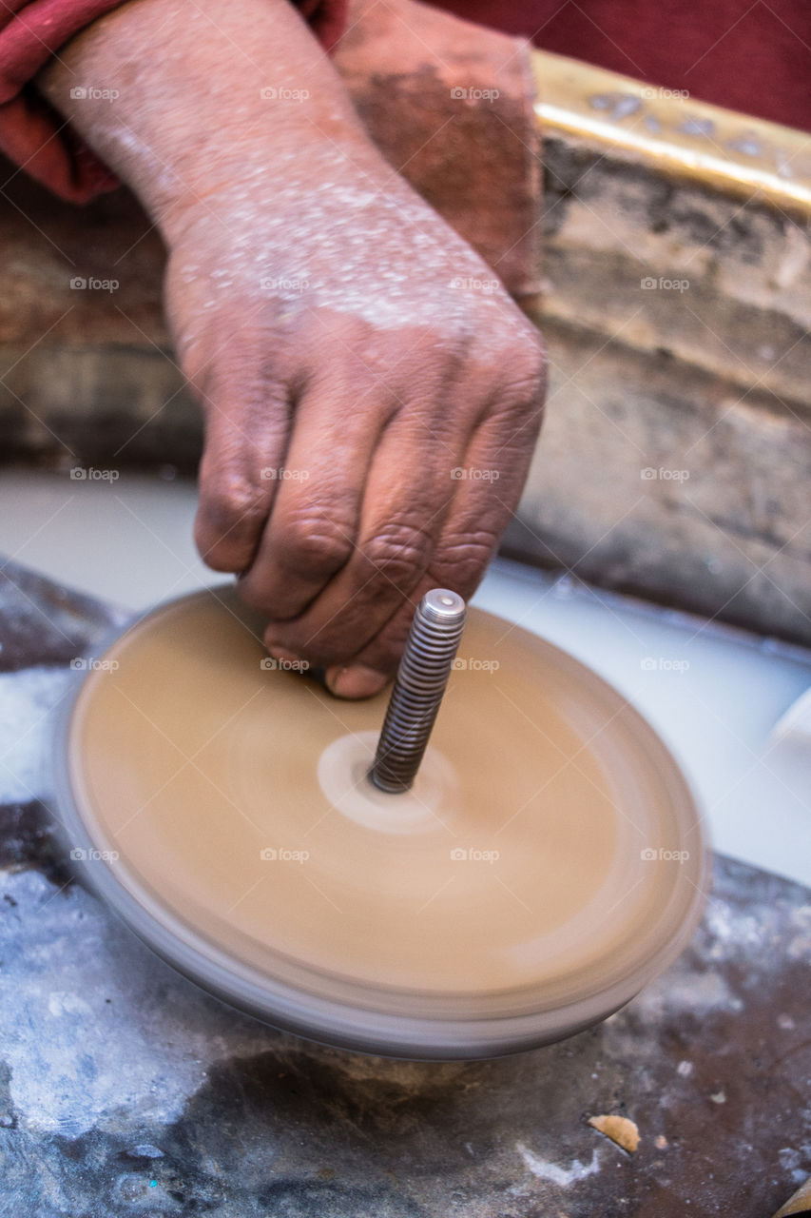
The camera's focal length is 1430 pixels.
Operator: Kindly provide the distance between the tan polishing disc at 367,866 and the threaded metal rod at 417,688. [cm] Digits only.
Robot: 5.7
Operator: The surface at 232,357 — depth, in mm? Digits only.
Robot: 435
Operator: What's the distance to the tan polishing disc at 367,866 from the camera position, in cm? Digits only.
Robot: 42.2
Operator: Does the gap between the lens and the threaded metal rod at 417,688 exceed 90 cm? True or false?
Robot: false
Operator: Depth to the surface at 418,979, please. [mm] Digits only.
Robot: 393
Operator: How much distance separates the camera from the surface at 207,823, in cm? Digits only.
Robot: 41.7
